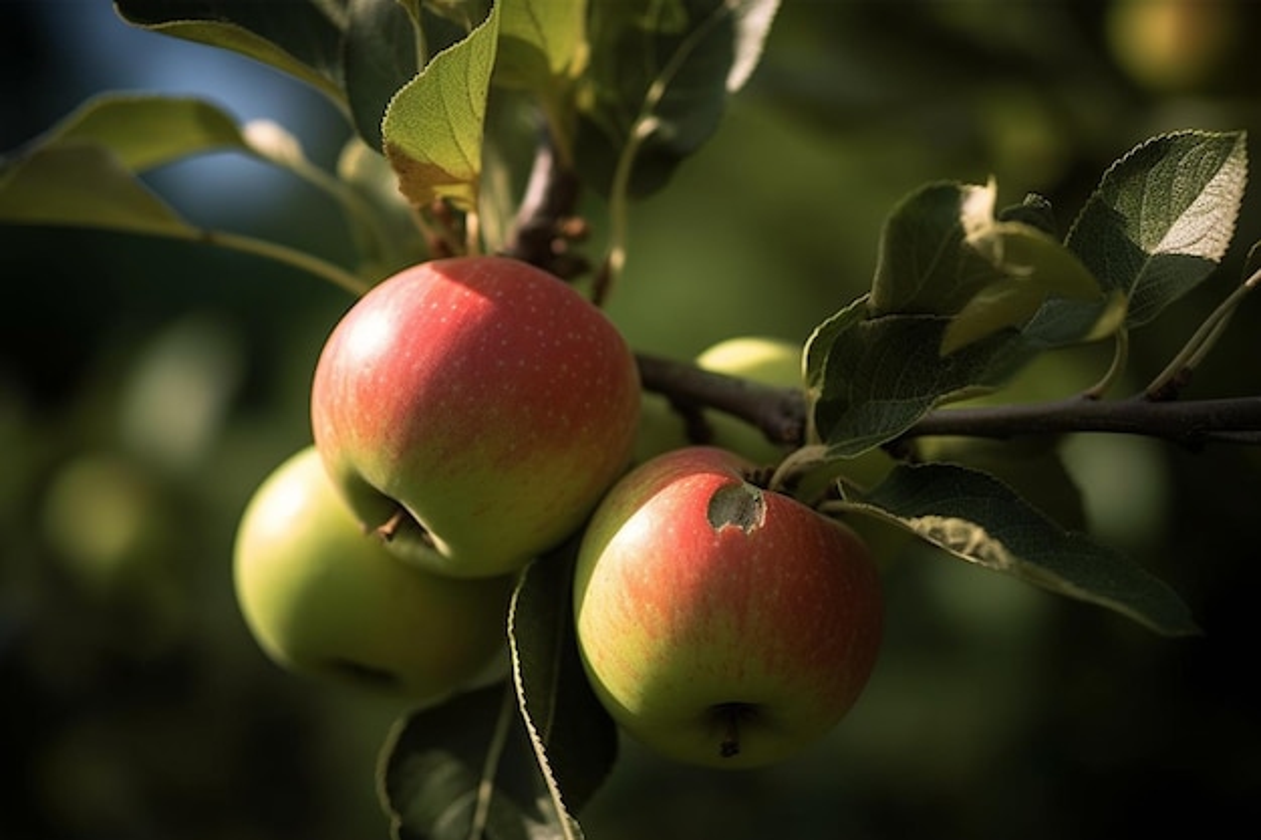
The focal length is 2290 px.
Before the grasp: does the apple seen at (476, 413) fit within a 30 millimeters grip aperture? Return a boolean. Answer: False
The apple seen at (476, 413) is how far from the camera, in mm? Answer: 502 millimeters
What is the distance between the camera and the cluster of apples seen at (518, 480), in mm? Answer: 509 millimeters
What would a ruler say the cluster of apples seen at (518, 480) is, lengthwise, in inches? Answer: 5.4 inches
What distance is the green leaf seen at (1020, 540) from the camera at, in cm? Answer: 45.5 centimeters
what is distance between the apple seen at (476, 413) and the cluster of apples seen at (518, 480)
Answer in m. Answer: 0.019 meters
